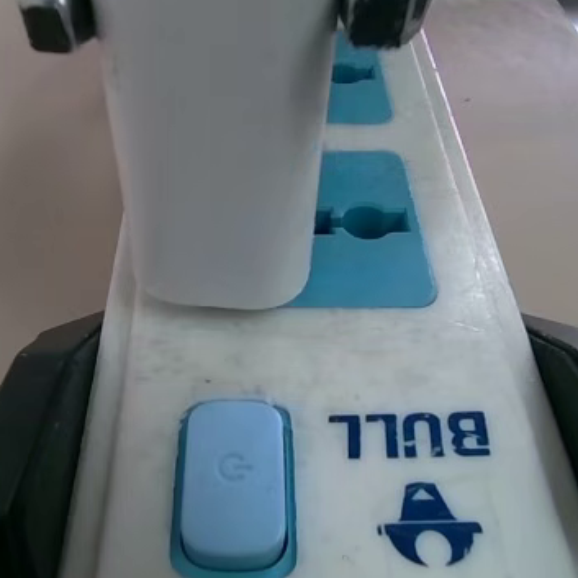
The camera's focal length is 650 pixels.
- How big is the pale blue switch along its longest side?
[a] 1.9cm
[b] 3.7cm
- [a] 1.9cm
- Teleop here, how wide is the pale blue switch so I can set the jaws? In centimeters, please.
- 1.2cm
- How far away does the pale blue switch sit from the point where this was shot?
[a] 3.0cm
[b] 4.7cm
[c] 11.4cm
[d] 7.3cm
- [d] 7.3cm
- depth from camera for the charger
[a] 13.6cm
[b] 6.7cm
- [b] 6.7cm
